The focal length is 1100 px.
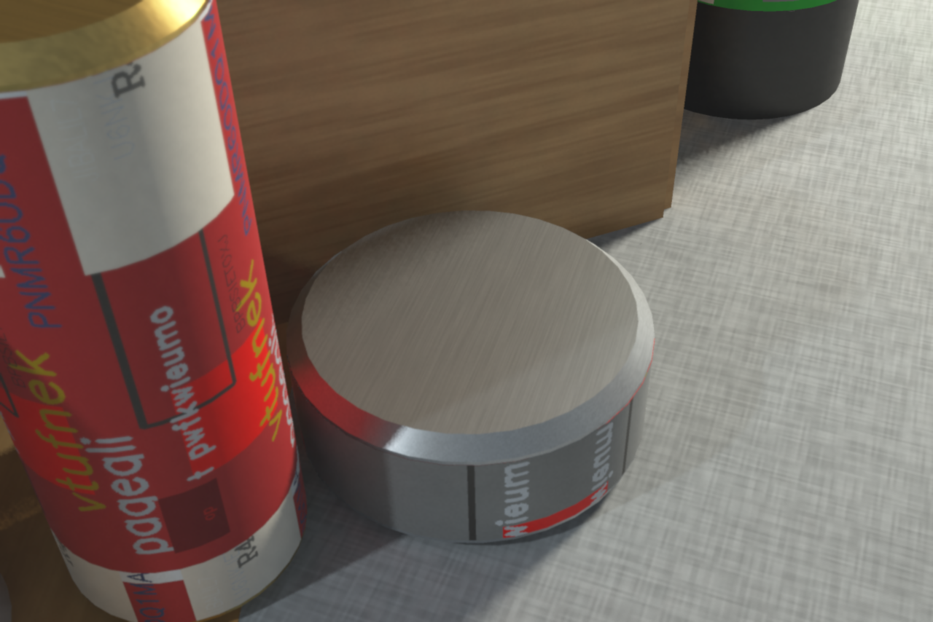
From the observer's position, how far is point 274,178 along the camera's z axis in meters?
0.27

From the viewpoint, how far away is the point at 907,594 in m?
0.23

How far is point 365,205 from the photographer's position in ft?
0.95

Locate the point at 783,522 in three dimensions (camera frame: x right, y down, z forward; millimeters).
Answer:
(72, 48, 250)

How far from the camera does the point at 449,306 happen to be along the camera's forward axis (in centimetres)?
25.4

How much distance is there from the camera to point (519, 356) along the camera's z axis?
241mm

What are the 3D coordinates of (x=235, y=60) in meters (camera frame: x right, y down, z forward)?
(-0.052, -0.057, 0.250)

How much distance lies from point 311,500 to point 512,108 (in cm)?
11.3

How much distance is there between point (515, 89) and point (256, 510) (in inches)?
5.11

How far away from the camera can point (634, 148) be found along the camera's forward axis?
1.032ft

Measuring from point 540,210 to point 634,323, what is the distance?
0.247 ft

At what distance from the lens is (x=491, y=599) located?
0.24 metres

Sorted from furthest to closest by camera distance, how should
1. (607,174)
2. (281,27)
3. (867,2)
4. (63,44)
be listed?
(867,2), (607,174), (281,27), (63,44)

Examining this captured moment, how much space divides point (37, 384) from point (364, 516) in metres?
0.09

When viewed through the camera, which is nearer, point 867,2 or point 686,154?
point 686,154

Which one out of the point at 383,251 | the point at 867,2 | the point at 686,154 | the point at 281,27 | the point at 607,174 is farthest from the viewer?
the point at 867,2

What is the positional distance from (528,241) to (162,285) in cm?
11.8

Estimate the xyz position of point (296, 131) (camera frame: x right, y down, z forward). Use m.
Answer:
(-0.041, -0.044, 0.268)

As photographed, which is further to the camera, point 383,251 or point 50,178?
point 383,251

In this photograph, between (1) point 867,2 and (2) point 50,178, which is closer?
(2) point 50,178

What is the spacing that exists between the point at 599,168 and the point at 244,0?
0.380 feet

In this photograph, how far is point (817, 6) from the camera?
35.3 centimetres

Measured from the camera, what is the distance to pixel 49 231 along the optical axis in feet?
0.53
